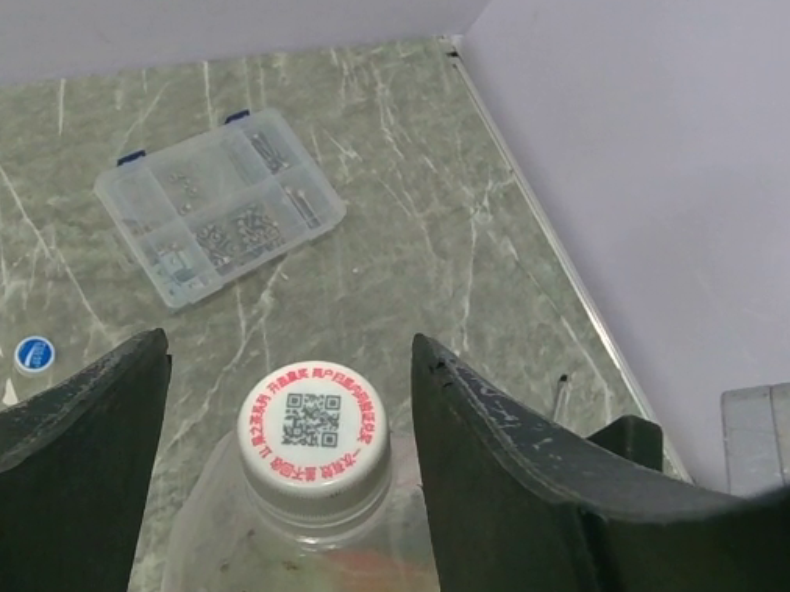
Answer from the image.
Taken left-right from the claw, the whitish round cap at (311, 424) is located 5 millimeters right.
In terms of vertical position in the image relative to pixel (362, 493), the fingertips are further up.
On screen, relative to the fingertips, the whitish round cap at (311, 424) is lower.
